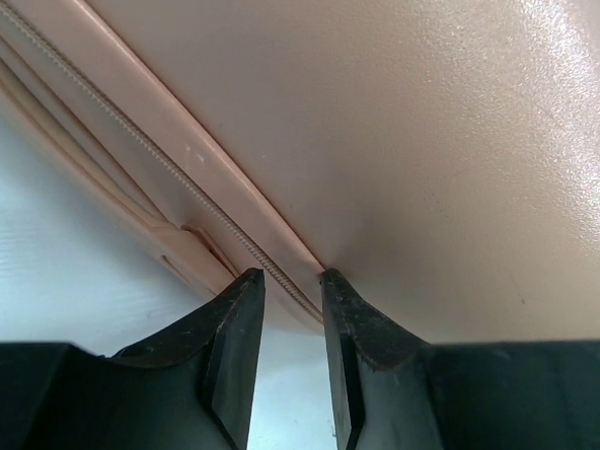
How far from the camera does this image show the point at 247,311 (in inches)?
5.10

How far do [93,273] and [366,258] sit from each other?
0.159 metres

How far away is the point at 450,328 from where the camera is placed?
15.3cm

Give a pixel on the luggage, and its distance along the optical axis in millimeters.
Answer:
[387, 137], 119 millimeters

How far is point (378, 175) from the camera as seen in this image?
0.412 feet

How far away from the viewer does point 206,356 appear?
0.084m

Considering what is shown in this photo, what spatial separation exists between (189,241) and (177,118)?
54mm

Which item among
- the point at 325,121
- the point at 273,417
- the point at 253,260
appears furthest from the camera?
the point at 273,417

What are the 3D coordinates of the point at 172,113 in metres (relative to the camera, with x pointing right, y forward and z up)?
(-0.041, 0.128, 0.036)

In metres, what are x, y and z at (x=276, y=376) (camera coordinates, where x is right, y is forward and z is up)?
(-0.017, 0.288, -0.111)

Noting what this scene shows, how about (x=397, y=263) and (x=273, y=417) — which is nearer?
(x=397, y=263)

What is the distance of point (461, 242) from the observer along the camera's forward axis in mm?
133

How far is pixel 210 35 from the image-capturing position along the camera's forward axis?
0.113 meters

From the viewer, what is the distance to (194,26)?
0.371 feet

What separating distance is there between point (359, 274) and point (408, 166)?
1.88 inches

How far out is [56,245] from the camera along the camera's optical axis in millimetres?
211

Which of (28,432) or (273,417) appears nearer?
(28,432)

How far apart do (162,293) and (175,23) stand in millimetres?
170
